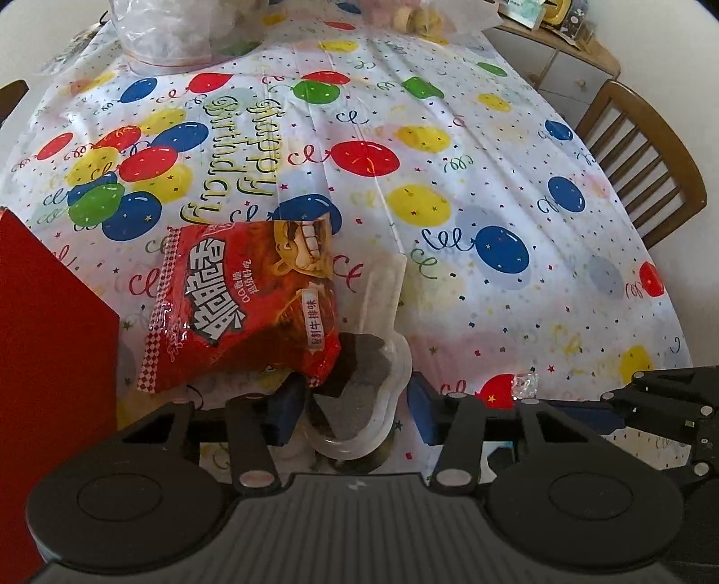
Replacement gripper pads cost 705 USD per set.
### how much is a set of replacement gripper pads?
A set of replacement gripper pads costs 705 USD.

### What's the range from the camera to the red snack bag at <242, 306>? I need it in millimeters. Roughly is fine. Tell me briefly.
148 millimeters or so.

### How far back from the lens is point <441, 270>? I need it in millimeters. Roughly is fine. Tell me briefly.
Somewhere near 209 millimeters.

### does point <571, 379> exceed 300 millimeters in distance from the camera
No

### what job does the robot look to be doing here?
It looks to be picking up or placing items on a table, with the clear plastic scoop-like item between its fingers.

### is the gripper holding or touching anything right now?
A clear plastic scoop-like item sits between the fingers, but it's not clear whether they're gripping it.

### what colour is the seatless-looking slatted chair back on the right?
brown

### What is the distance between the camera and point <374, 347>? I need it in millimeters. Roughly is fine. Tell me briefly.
Around 164 millimeters.

